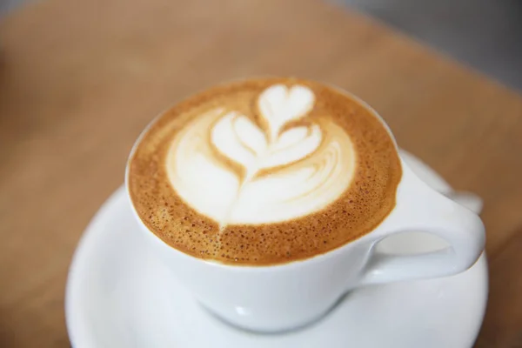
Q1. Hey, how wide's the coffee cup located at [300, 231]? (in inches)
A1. approximately 3.5in

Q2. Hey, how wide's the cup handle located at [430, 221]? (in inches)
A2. approximately 1.6in

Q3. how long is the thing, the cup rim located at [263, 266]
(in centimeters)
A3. approximately 8.9cm

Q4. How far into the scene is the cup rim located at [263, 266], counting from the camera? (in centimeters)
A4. approximately 26.5cm

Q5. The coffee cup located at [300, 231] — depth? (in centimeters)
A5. approximately 27.5cm

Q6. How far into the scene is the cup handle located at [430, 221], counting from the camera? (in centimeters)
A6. approximately 27.0cm

